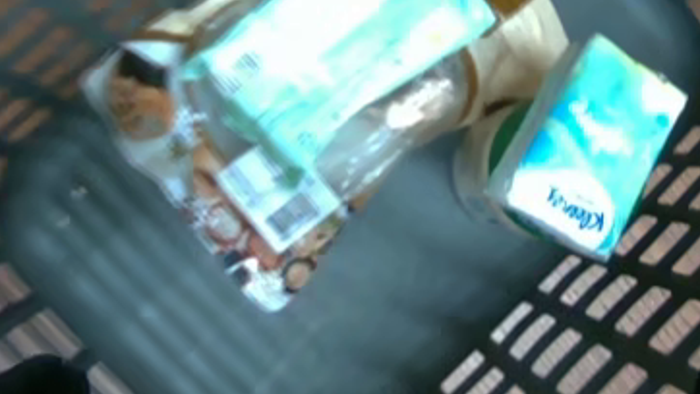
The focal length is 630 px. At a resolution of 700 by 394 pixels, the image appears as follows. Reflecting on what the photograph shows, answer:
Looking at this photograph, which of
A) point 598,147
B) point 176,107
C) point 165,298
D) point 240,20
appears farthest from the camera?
point 165,298

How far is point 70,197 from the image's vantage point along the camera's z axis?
0.32m

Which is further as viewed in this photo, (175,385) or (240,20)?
(175,385)

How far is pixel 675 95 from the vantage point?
0.24 meters

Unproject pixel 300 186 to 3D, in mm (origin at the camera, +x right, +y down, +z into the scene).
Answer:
(-23, -5, 305)

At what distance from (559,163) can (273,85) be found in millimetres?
132

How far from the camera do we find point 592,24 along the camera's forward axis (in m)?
0.35

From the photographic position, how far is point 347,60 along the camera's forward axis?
0.28m

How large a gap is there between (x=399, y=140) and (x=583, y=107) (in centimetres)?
9.8

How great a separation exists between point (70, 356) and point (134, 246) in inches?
2.34

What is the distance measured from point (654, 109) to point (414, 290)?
15.8cm

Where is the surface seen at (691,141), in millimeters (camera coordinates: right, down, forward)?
(187, -30, 333)

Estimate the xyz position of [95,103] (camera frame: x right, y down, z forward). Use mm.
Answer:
(-117, -44, 293)

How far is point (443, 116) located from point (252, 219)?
0.351 feet

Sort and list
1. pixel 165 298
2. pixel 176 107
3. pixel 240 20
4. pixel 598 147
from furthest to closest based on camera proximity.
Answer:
1. pixel 165 298
2. pixel 176 107
3. pixel 240 20
4. pixel 598 147

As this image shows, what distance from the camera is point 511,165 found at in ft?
0.79

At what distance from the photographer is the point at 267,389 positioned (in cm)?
33.6

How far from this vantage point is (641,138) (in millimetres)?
239

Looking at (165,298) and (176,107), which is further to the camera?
(165,298)

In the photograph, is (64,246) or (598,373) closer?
(598,373)

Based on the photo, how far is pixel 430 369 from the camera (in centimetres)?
33.9

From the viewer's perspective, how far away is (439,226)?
0.34 meters

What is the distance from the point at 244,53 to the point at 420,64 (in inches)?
3.17
